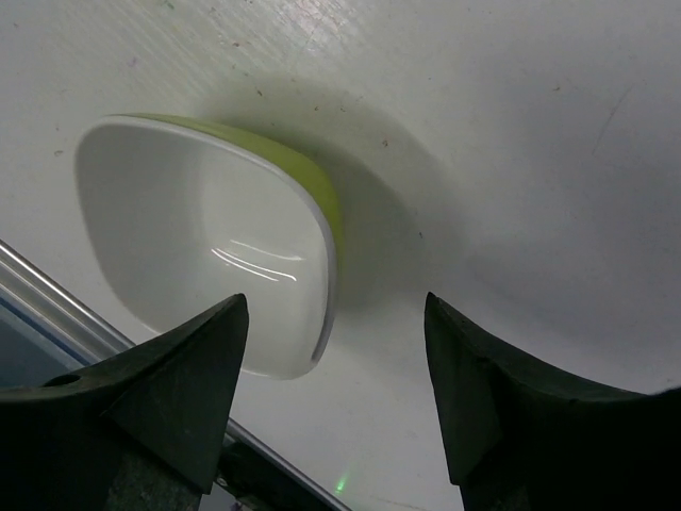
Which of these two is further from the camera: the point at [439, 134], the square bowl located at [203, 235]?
the square bowl located at [203, 235]
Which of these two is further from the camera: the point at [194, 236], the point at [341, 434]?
the point at [341, 434]
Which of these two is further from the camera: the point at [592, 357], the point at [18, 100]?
the point at [18, 100]
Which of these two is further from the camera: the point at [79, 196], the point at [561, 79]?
the point at [79, 196]
